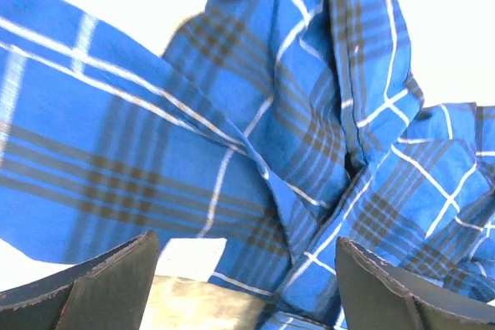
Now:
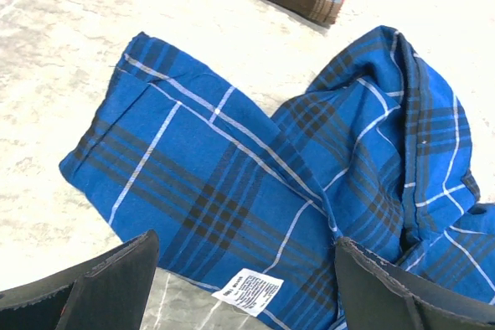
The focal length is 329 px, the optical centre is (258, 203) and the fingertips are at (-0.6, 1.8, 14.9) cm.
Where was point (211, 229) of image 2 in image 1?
[118, 207]
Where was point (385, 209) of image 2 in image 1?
[323, 138]
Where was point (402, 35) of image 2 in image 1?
out of view
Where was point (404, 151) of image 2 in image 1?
[335, 63]
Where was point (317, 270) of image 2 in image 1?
[260, 220]
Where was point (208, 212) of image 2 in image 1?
[108, 188]
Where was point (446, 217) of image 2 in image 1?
[391, 132]
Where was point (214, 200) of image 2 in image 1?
[111, 172]
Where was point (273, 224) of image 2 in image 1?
[196, 182]
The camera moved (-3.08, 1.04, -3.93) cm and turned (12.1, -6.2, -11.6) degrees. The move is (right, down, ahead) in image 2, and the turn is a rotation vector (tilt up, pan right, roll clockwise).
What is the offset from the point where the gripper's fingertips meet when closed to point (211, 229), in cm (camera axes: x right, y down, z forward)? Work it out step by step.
In image 1: (118, 207)
Lens distortion: small
With the camera's turn undone = (118, 207) rotated by (-12.1, 6.2, 11.6) degrees = (151, 251)
Disparity in x = 151 - 211 = -60 px
Pixels from centre = 151 - 258 = -107 px
Depth = (focal length * move right - pixels from centre * move ahead) / disparity = (329 * (-3.08) - (-107) * (-3.93)) / (-60) = (-1013.32 - 420.51) / (-60) = -1433.83 / (-60) = 23.9 cm
Right of the camera = (x - centre x) * depth / focal length = (211 - 258) * 23.9 / 329 = -3.4 cm
Down from the camera = (y - centre y) * depth / focal length = (229 - 203) * 23.9 / 329 = 1.9 cm
Offset = (right, down, depth) - fingertips = (-3.4, 1.9, 23.9) - (-0.6, 1.8, 14.9) = (-2.8, 0.1, 9.0) cm
If I closed now, would that point be between the fingertips? no
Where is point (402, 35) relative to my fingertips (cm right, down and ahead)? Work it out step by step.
In image 1: out of view, so can't triangulate
Depth ~ 24.8 cm
Right of the camera ~ 11.0 cm
Down from the camera ~ -12.8 cm
Offset = (right, down, depth) - fingertips = (11.0, -12.8, 24.8) - (-0.6, 1.8, 14.9) = (11.6, -14.6, 9.9) cm
If I closed now, would that point be between the fingertips? no
